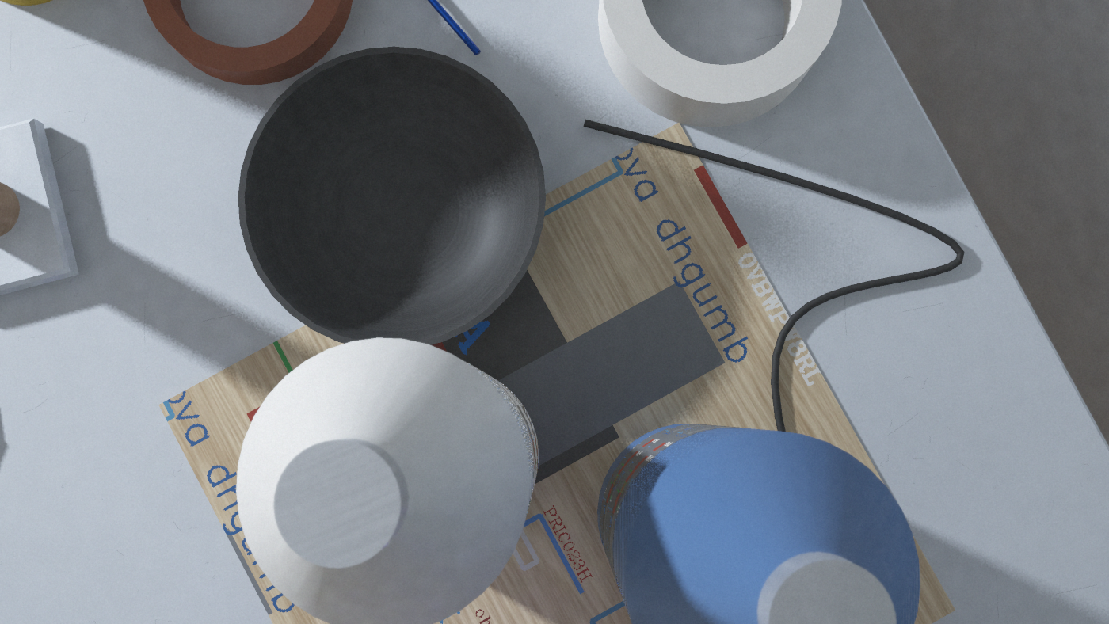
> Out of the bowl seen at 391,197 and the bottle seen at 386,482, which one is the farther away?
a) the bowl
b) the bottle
a) the bowl
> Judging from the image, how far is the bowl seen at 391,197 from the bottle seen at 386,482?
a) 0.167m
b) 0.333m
b) 0.333m
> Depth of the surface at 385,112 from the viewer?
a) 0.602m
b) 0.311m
a) 0.602m
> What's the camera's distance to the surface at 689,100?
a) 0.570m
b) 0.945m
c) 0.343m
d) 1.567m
a) 0.570m
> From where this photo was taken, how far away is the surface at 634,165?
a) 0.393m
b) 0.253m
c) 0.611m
c) 0.611m
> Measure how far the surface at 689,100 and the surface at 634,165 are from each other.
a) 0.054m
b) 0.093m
a) 0.054m
